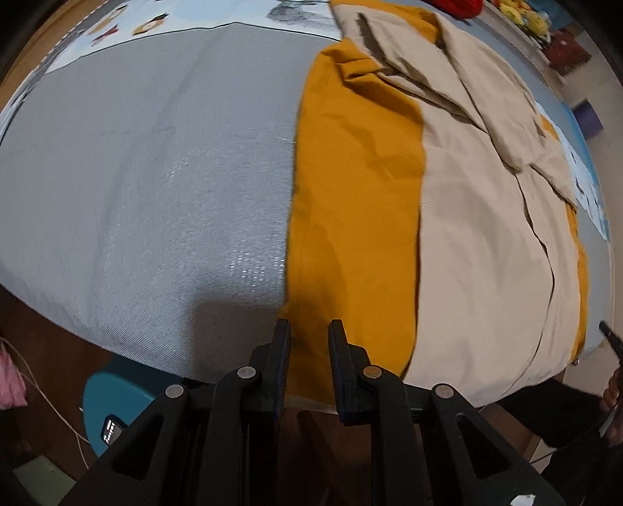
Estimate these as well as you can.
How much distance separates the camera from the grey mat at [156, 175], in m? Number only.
0.159
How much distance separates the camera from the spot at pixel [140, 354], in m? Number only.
0.146
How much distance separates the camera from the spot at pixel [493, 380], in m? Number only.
0.182
